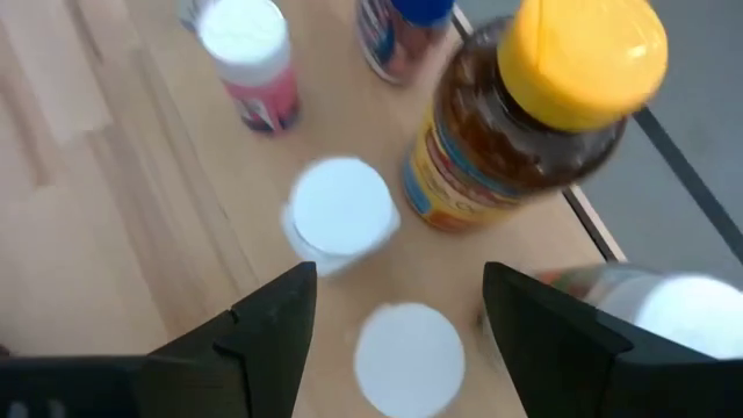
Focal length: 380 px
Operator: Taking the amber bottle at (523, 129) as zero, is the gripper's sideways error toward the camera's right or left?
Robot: left
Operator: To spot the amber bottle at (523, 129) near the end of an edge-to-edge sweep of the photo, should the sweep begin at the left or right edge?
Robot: left
